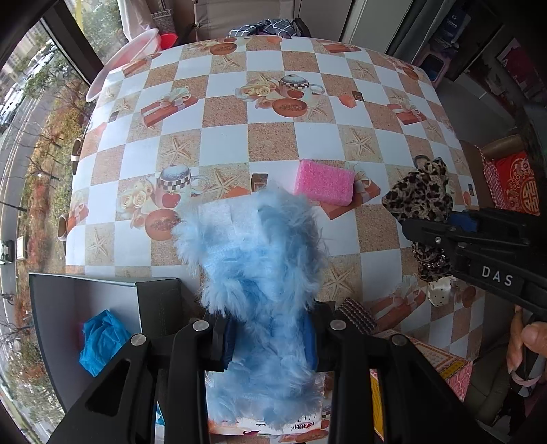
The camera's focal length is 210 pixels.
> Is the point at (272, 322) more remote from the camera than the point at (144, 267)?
no
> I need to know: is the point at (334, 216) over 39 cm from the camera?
no
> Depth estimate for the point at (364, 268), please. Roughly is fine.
approx. 24 cm
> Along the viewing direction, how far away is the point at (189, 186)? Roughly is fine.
approx. 25 cm
